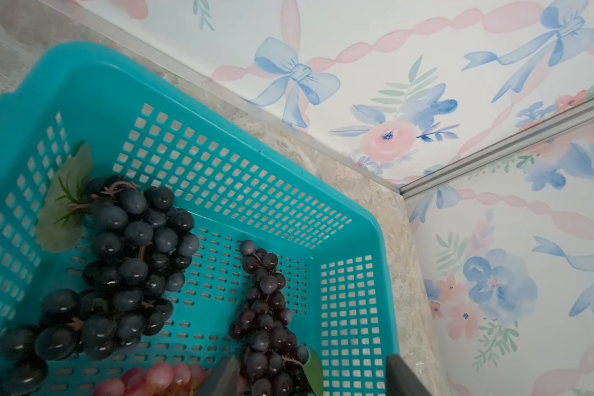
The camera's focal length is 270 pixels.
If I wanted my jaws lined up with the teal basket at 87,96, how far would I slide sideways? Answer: 14.8 centimetres to the left
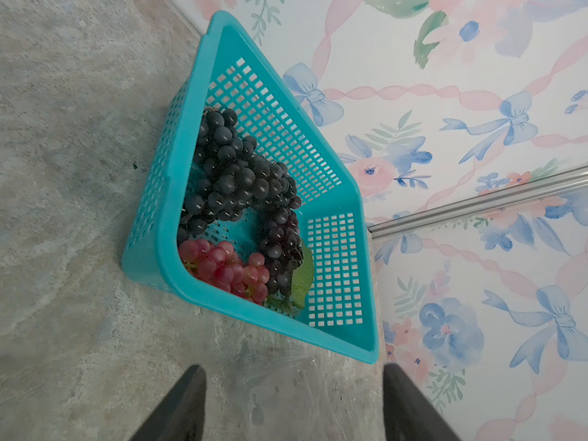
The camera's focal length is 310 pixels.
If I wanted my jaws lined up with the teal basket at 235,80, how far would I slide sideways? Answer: 6.7 centimetres to the left
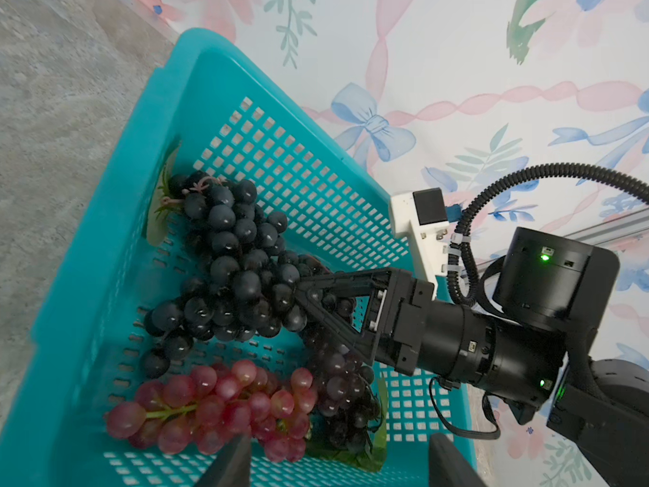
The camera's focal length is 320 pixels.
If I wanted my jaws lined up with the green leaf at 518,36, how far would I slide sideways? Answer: 19.8 centimetres to the right
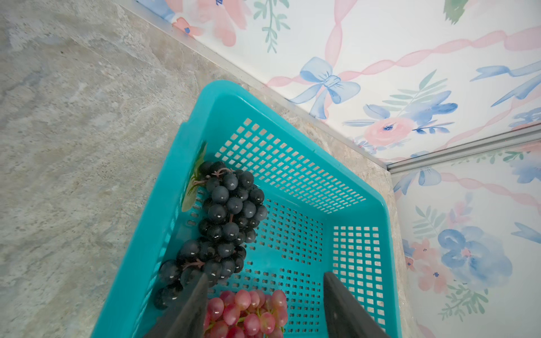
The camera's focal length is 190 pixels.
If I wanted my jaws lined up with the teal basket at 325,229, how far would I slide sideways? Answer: 11.7 centimetres to the right
